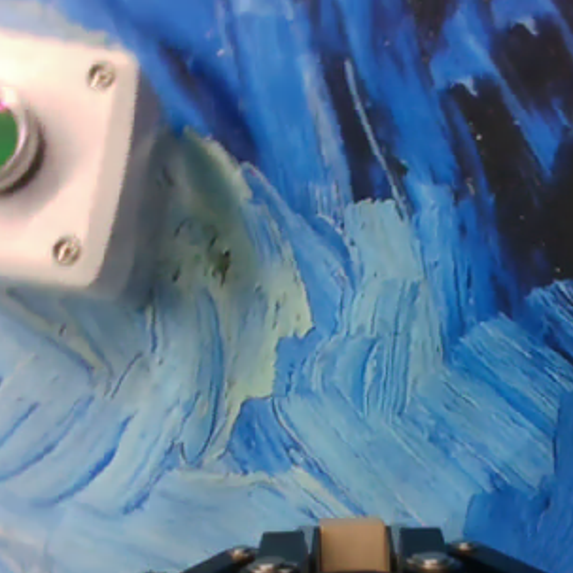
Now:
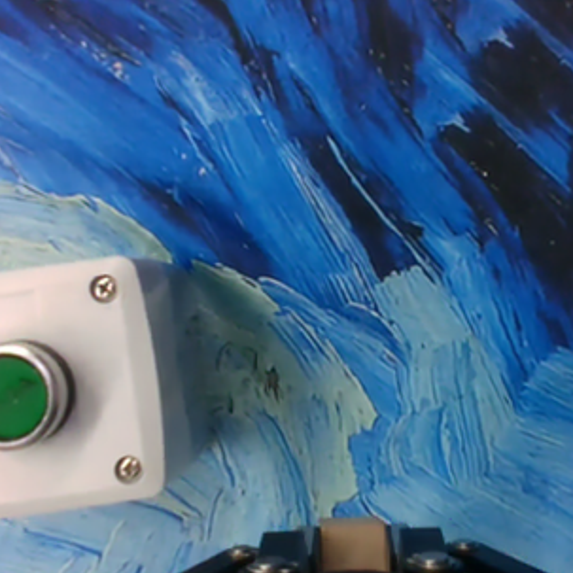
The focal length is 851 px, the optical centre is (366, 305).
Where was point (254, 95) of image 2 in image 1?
[291, 0]
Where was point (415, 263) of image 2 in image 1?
[390, 197]
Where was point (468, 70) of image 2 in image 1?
[490, 42]
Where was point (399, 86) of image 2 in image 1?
[425, 36]
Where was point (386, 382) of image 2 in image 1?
[330, 299]
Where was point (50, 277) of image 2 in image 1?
[56, 52]
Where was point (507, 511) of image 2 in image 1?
[409, 454]
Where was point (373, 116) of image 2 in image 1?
[393, 54]
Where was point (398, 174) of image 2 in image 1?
[399, 112]
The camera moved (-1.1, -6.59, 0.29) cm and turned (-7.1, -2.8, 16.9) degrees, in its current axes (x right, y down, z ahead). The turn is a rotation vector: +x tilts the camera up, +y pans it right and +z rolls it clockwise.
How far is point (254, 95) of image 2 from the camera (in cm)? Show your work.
In image 1: (291, 0)
Lens distortion: small
Corrected for the turn = (291, 0) rotated by (7.1, 2.8, -16.9) degrees = (224, -90)
Shift in y = -90 − 95 = -185 px
Pixels from centre = -90 − 305 = -395 px
Depth = (focal length × move down − pixels from centre × move ahead) / shift = (851 × (-6.59) − (-395) × 0.29) / (-185) = (-5608.09 − (-114.55)) / (-185) = -5493.54 / (-185) = 29.7 cm
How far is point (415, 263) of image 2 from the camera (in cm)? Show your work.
In image 1: (390, 197)
Lens distortion: small
Corrected for the turn = (390, 197) rotated by (7.1, 2.8, -16.9) degrees = (383, 80)
Shift in y = 80 − 263 = -183 px
Pixels from centre = 80 − 305 = -225 px
Depth = (focal length × move down − pixels from centre × move ahead) / shift = (851 × (-6.59) − (-225) × 0.29) / (-183) = (-5608.09 − (-65.25)) / (-183) = -5542.84 / (-183) = 30.3 cm
